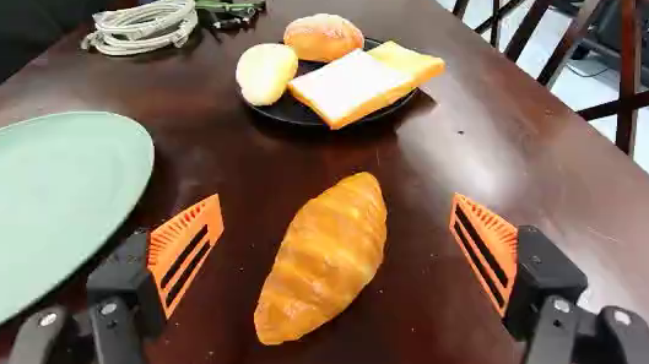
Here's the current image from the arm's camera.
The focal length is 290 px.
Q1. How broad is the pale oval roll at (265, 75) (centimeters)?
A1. 7.3 cm

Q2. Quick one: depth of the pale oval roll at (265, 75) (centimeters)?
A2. 34.8 cm

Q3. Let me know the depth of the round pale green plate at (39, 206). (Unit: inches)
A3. 10.1 in

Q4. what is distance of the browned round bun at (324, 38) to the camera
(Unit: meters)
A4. 0.402 m

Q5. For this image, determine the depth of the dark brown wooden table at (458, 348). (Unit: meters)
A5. 0.180 m

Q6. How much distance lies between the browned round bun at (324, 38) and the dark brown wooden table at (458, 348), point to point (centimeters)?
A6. 36.0 cm

